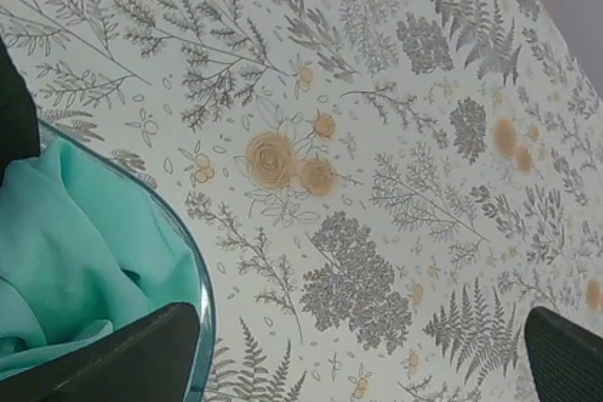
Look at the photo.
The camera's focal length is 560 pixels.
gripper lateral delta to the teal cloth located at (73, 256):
91 mm to the left.
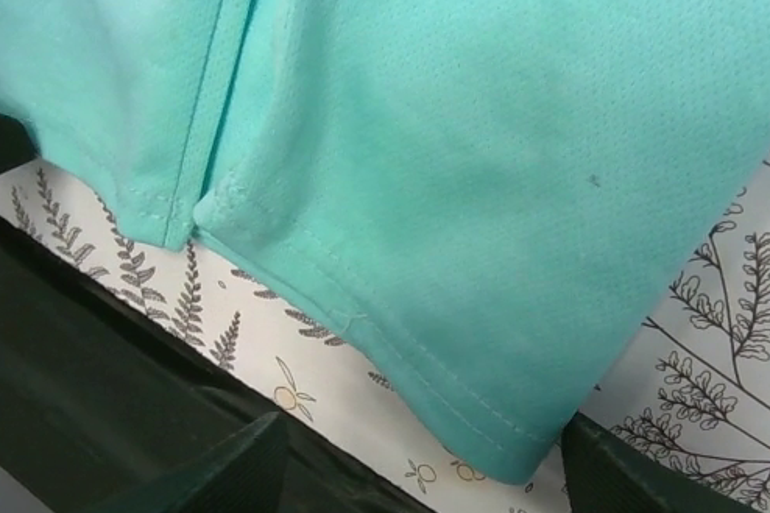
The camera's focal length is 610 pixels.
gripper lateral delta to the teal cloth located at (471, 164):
10 mm to the right.
